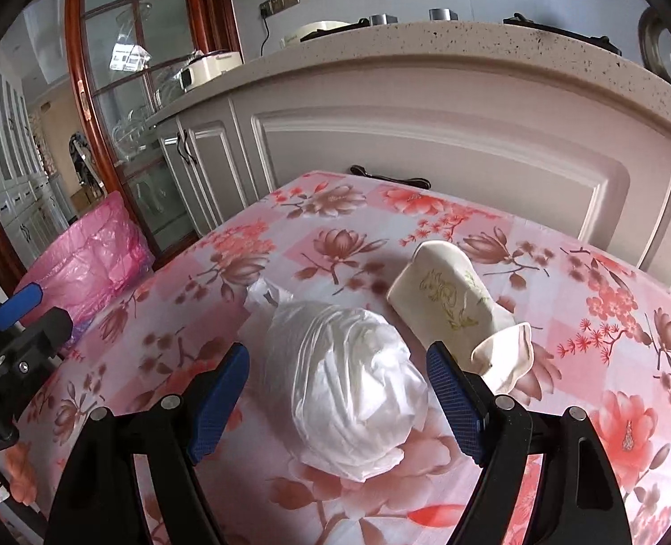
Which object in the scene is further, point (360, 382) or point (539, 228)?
point (539, 228)

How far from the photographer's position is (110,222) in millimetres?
233

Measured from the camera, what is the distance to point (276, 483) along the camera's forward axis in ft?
0.351

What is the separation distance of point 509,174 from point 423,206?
0.110m

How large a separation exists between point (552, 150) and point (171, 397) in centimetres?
34.3

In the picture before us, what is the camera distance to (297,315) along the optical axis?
0.390 ft

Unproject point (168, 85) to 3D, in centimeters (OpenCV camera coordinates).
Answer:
(-85.6, -96.2, 96.8)

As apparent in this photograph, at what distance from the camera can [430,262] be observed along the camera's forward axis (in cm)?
16.0

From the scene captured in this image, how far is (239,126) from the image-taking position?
0.517 metres

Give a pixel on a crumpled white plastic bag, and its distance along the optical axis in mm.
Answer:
[343,383], 81 mm

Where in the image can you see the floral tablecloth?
[604, 352]

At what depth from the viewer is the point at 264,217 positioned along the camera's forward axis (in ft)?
1.028

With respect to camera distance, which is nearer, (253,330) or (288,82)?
(253,330)

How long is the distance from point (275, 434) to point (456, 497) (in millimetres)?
99

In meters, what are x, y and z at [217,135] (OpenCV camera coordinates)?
(-0.302, -0.352, 0.598)

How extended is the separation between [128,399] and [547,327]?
1.017 ft

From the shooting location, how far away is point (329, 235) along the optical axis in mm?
263

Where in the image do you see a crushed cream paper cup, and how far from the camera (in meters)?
[452, 298], 0.135 meters

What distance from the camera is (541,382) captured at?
0.120 m

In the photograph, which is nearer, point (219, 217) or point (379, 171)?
point (379, 171)
